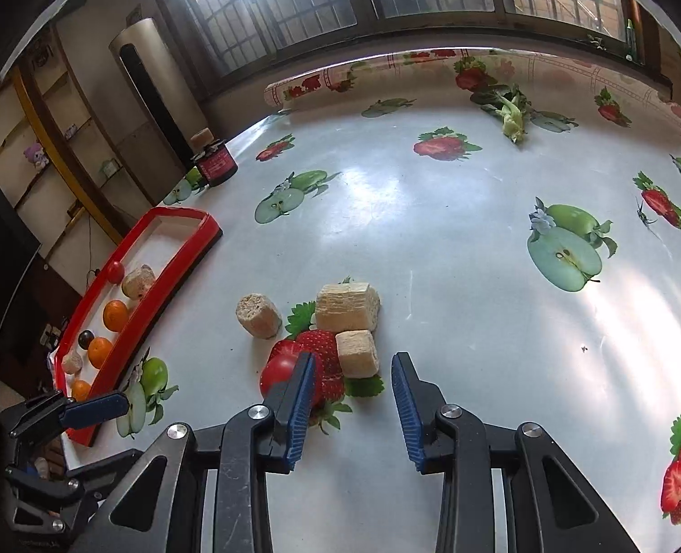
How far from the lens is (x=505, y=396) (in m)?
0.111

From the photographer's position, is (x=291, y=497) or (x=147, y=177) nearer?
(x=291, y=497)

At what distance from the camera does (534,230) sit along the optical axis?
164 millimetres

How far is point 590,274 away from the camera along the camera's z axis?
0.128m

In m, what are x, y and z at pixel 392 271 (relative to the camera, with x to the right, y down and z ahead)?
(0.034, -0.004, 0.182)

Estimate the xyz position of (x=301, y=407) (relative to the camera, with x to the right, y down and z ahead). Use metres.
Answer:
(-0.014, 0.044, 0.086)

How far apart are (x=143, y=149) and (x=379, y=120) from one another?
204.4 centimetres

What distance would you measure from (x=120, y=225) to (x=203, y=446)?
224.1 centimetres

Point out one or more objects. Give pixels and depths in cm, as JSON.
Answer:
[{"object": "cherry tomato", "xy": [280, 372], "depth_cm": 13.1}]

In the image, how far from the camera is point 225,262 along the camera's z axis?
0.251 meters

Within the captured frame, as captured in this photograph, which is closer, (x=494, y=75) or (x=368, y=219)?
(x=368, y=219)

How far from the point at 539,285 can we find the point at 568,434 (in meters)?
0.092

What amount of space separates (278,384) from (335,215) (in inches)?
6.82

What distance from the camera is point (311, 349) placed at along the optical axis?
0.541 feet

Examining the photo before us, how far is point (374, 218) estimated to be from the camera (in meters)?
0.222

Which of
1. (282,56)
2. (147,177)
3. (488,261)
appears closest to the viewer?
(488,261)

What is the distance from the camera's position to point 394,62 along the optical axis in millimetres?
354

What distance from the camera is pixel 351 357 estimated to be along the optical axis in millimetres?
130
